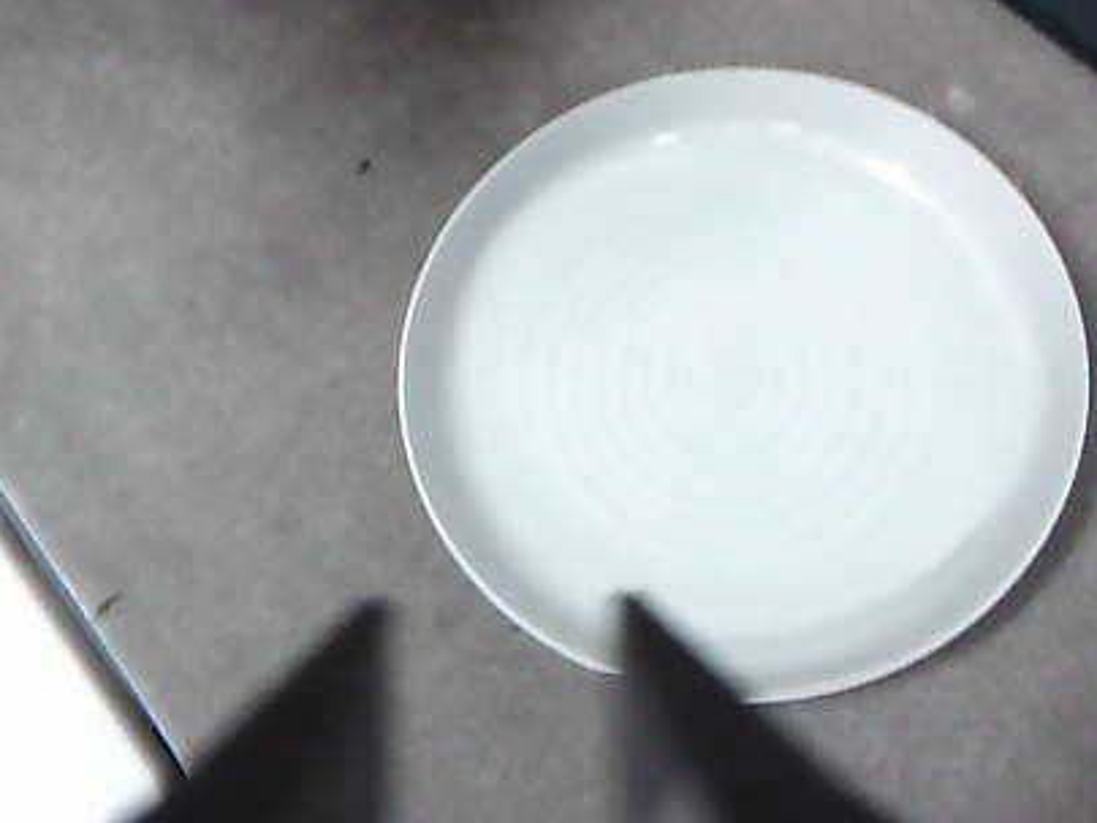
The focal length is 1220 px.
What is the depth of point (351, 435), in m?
0.371
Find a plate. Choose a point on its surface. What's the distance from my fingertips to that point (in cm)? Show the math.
Where the fingertips would meet: at (506, 635), depth ≈ 12.3 cm
Plate: at (742, 365), depth ≈ 35.3 cm
Forward = object depth − fingertip depth = 35.3 − 12.3 = 23.0 cm
Right of the fingertips ≈ 7.0 cm
Down from the fingertips ≈ -2.3 cm
Distance = √(forward² + right² + down²) = √(23.0² + 7.0² + (-2.3)²) = 24.2 cm
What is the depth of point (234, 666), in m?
0.350
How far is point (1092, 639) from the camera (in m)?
0.310
